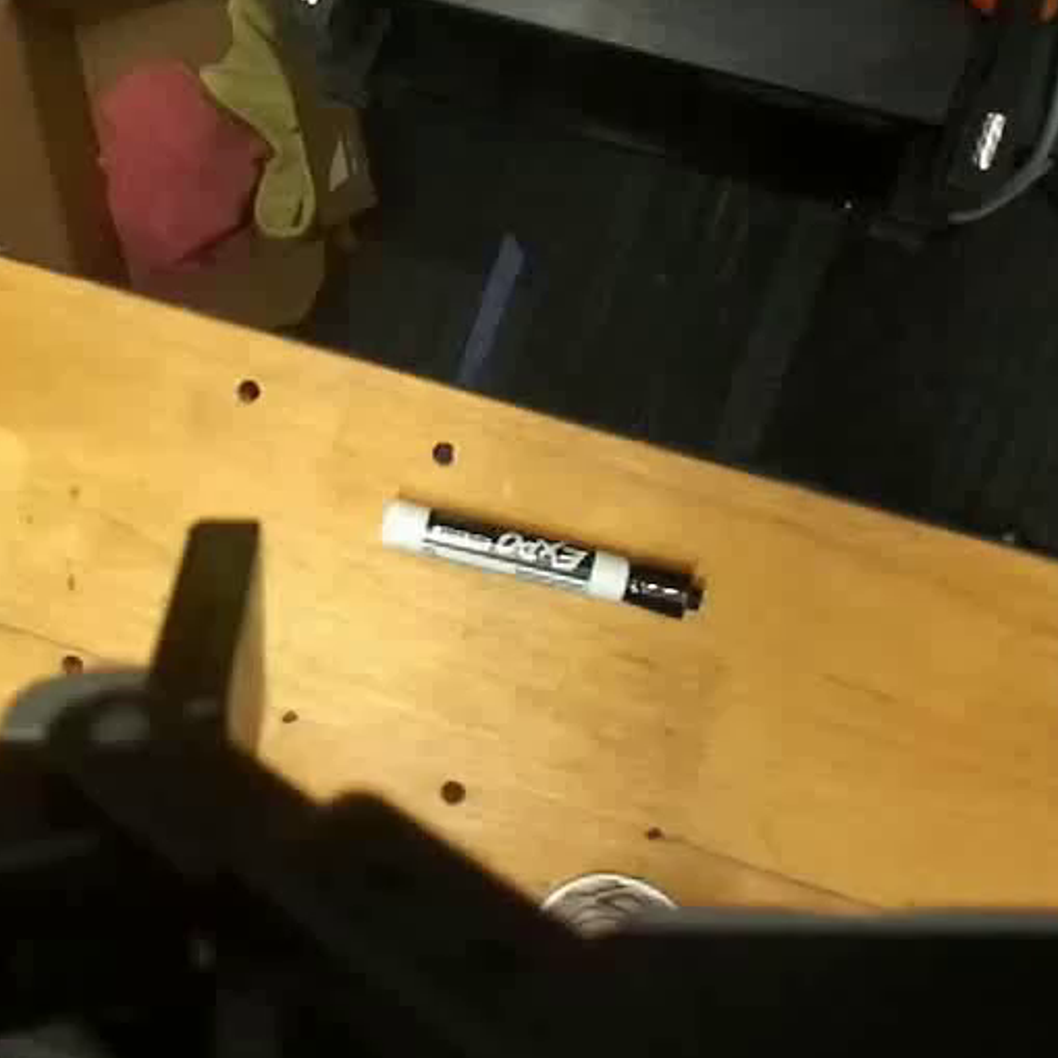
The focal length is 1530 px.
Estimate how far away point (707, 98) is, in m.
1.380
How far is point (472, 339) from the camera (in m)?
1.452
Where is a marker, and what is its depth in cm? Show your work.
Pixel: (425, 531)
Endpoints: (385, 519), (702, 600)
Span in the image = sqrt((702 - 385)^2 + (600 - 519)^2) = 327 px
True span: about 12.0 cm
Depth = focal length * true span / span in the image = 1530 * 12.0 / 327 = 56.1 cm
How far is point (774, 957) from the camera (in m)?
0.093
